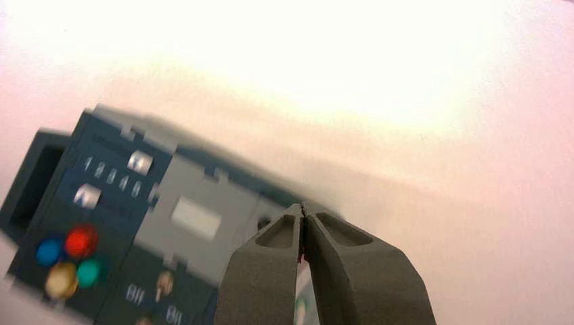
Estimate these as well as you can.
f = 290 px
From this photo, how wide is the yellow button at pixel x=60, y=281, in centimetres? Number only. 3.0
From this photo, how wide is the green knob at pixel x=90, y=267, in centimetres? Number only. 2.4
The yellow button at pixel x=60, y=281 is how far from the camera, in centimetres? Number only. 29.7
